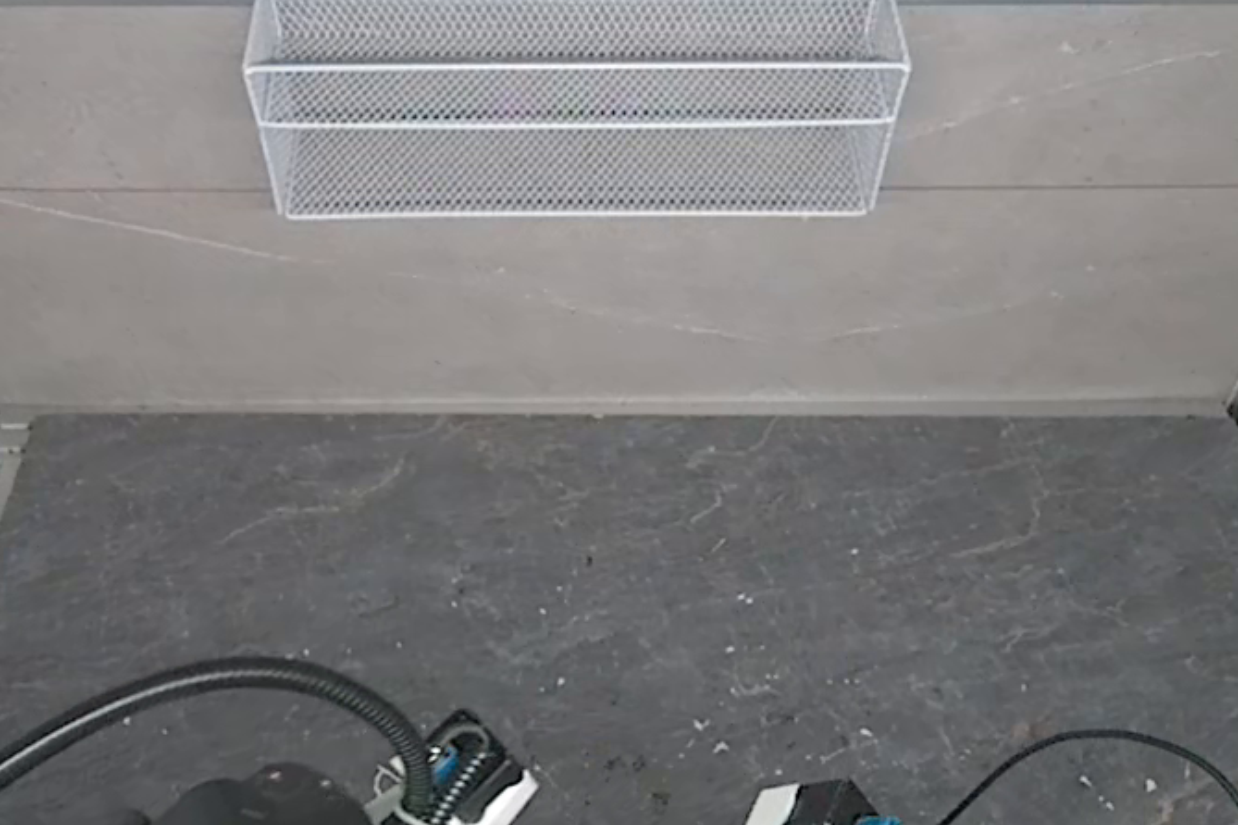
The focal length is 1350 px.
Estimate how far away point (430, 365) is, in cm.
122.9
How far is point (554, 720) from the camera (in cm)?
102.9
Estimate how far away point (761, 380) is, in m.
1.246
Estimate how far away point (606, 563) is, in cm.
112.4
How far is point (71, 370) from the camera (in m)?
1.230
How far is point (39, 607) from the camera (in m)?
1.094
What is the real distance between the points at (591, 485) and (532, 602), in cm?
13.9
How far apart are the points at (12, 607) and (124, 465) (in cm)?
16.9
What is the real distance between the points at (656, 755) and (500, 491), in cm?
29.2
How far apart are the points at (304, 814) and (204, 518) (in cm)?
77.2
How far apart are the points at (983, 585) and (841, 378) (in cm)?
24.8
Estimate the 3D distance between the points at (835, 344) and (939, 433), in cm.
12.3
